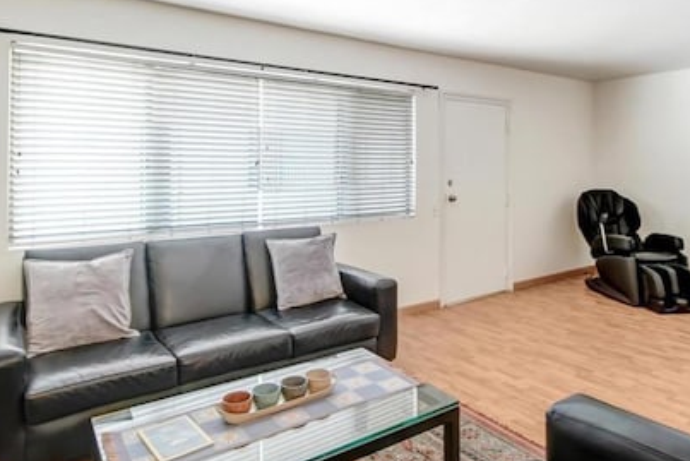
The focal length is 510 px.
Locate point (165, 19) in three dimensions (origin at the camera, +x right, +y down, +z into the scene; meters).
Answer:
(-1.15, -1.36, 3.28)

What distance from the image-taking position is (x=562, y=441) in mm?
1535

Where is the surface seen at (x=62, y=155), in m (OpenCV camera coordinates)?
(-1.63, -0.45, 3.06)

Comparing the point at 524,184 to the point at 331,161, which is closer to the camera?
the point at 331,161

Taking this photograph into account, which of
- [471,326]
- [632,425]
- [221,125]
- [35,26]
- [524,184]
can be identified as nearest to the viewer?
[632,425]

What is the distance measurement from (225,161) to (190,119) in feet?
1.20

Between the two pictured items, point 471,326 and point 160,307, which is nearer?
point 160,307

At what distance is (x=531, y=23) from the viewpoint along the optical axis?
3.55m

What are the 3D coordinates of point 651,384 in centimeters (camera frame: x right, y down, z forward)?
(187, 93, 308)

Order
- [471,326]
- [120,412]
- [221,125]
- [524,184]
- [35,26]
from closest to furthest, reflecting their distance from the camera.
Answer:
[120,412]
[35,26]
[221,125]
[471,326]
[524,184]

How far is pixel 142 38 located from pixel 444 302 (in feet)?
10.9

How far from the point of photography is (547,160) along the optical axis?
18.6 feet

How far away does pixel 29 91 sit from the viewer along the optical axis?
296 cm

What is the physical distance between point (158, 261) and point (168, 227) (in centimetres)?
39

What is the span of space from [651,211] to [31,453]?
5.96 metres

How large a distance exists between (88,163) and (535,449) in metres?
2.88

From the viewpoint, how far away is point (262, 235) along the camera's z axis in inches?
138

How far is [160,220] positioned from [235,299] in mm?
726

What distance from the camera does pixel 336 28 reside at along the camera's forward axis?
3.77 meters

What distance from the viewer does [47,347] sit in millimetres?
2598

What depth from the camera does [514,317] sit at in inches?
178

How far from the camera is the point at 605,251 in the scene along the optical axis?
526 centimetres

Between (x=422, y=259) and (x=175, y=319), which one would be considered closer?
(x=175, y=319)
